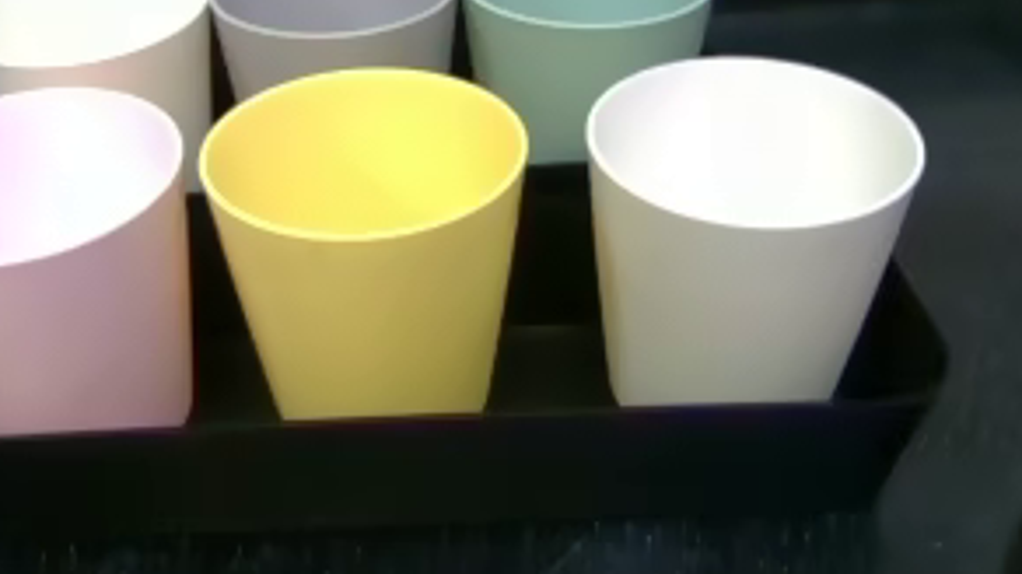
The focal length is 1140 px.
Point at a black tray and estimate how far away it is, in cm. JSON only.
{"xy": [558, 456], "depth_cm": 26.0}
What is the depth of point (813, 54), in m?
0.469
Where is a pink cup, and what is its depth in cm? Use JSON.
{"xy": [15, 208], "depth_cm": 29.1}
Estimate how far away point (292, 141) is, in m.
0.288
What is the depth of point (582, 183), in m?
0.319
